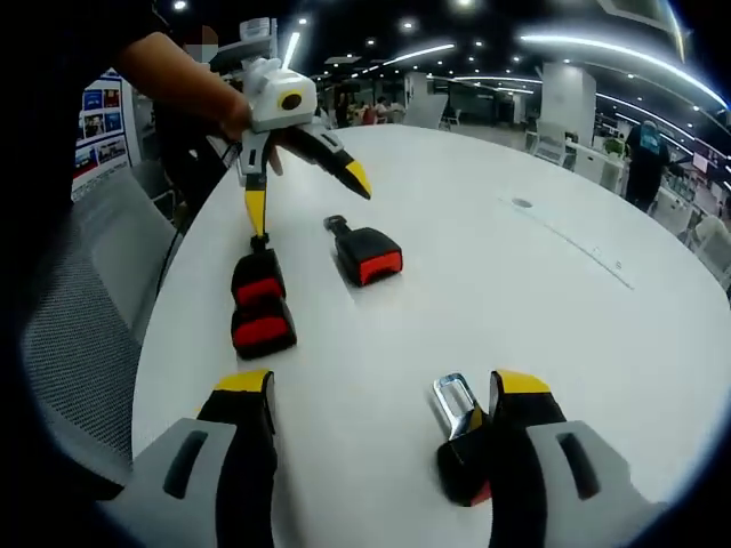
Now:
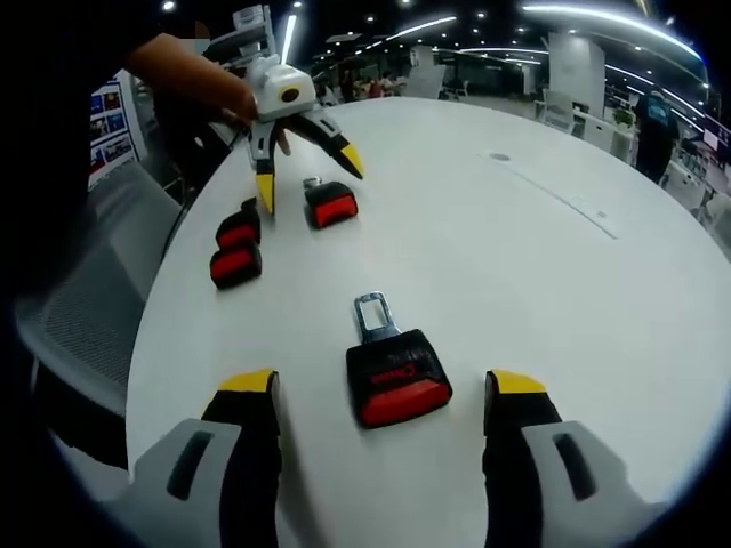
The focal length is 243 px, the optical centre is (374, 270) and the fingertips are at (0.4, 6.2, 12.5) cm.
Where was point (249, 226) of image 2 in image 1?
[273, 279]
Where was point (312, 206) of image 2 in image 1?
[346, 256]
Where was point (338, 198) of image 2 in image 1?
[382, 254]
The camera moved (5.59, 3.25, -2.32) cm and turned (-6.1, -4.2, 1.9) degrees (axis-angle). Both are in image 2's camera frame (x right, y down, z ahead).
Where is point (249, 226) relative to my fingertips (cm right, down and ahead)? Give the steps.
Match in image 1: (273, 279)
Lens distortion: too large to triangulate
Estimated depth: about 23.8 cm
Right of the camera: about -13.7 cm
Down from the camera: about -4.8 cm
From the fingertips = (right, down, depth) - fingertips = (-13.7, -4.8, 23.8) - (0.4, 6.2, 12.5) = (-14.1, -11.0, 11.3) cm
Between the fingers? no
